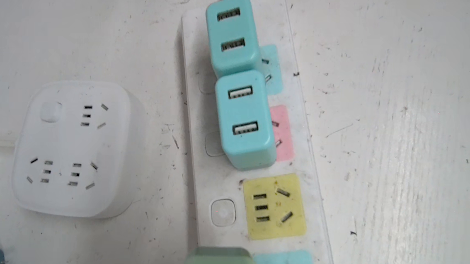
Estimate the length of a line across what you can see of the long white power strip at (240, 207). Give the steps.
Actual size: about 7.6 cm
Edges: (197, 215), (320, 193)
Size in pixels = sqrt((320 - 197)^2 + (215 - 193)^2) = 125 px
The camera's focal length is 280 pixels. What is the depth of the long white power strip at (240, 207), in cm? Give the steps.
Distance = focal length * actual size / size in pixels = 280 * 7.6 / 125 = 17.0 cm
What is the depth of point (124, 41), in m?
0.257
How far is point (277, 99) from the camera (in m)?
0.181
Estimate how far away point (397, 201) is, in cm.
18.2
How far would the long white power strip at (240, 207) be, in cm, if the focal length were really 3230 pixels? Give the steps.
Distance = focal length * actual size / size in pixels = 3230 * 7.6 / 125 = 196.4 cm
